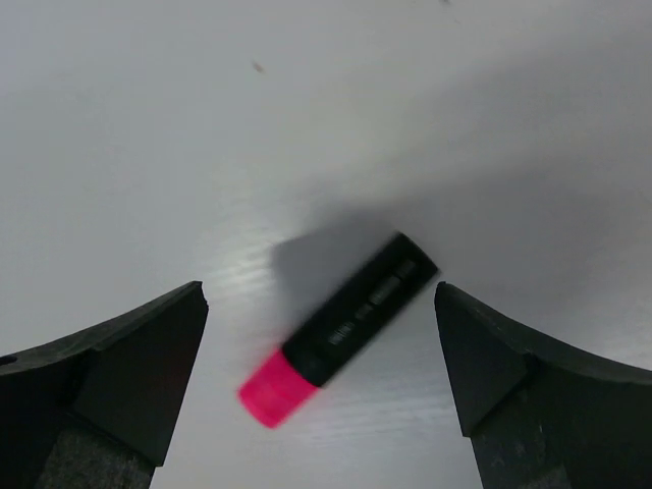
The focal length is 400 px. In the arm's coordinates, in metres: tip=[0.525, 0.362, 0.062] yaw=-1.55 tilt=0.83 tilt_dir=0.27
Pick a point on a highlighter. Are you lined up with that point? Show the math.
Highlighter: pixel (341, 327)
Spot straight below the gripper: (340, 279)
Offset right in the picture: about 0.004 m
Offset up in the picture: about -0.018 m
Picture right, in the arm's axes = (cos(yaw), sin(yaw)) = (cos(-1.55), sin(-1.55)) = (0.021, -1.000)
Picture up, in the arm's axes = (-sin(yaw), cos(yaw)) = (1.000, 0.021)
Move = offset right * picture right + offset up * picture up = 0.004 * (0.021, -1.000) + (-0.018) * (1.000, 0.021) = (-0.018, -0.004) m
Target = tip + move = (0.525, 0.362) + (-0.018, -0.004) = (0.507, 0.358) m
Distance to move = sqrt((-0.018)^2 + (-0.004)^2) = 0.018 m
Lined up (within 0.02 m)? 0.018 < 0.02, so yes
